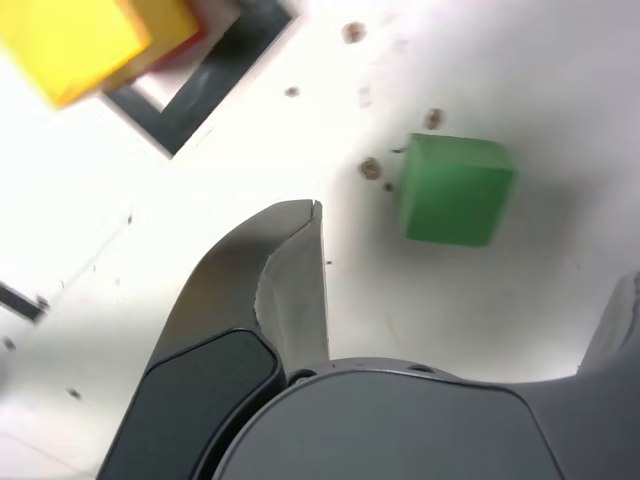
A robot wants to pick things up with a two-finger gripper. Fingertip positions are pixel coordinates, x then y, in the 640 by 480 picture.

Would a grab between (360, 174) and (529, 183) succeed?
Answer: Yes

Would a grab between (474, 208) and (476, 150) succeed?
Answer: No

